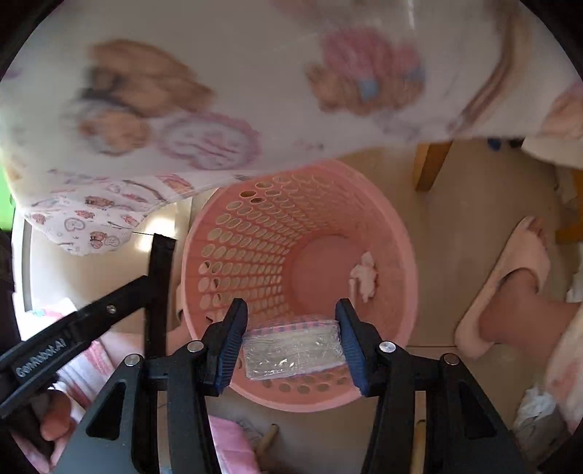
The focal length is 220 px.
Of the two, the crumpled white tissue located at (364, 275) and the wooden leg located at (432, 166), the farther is the crumpled white tissue.
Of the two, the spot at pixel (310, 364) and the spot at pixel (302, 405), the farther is the spot at pixel (302, 405).
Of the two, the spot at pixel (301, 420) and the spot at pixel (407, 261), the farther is the spot at pixel (301, 420).
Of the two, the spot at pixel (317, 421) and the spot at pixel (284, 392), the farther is the spot at pixel (317, 421).
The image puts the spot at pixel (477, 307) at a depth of 0.260 metres.
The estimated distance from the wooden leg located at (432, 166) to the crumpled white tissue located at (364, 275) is 0.201 metres.
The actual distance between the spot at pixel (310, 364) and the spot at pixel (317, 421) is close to 0.412 metres.
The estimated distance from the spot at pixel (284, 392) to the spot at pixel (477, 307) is 0.320 metres.
